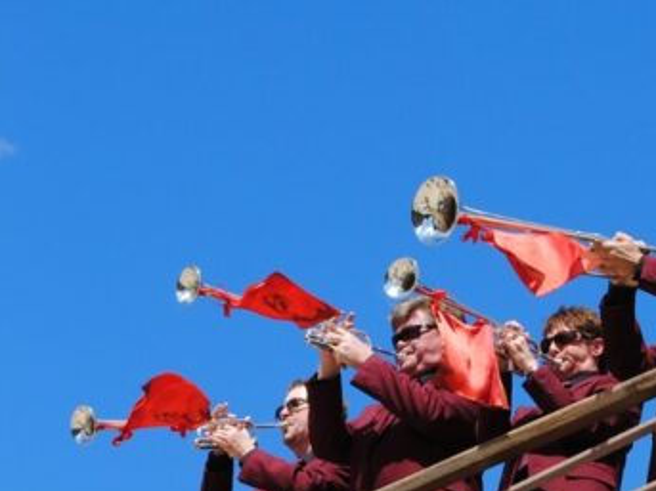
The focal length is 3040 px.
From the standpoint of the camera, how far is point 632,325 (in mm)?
9547

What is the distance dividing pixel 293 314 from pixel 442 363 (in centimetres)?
95

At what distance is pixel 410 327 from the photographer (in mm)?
10496

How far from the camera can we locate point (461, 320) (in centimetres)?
1031

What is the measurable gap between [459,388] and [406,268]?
0.72 meters

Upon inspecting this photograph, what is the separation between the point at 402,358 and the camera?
10.5 meters

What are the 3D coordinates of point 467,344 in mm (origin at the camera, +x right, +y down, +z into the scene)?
(462, 329, 10075)

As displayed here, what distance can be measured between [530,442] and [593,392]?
41cm

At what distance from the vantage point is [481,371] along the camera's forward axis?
1002cm

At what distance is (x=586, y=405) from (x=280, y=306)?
177 cm

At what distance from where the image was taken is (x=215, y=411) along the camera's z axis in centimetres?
1124

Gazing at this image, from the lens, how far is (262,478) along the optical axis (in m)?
10.7

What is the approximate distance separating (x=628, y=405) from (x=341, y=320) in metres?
1.37

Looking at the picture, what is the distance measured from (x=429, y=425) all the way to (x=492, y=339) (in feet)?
1.18

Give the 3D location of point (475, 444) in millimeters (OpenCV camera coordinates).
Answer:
(495, 668, 10219)

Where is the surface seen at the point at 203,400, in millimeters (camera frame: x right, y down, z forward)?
(-480, 598, 11737)

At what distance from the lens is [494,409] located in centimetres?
999

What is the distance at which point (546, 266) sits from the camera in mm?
9925
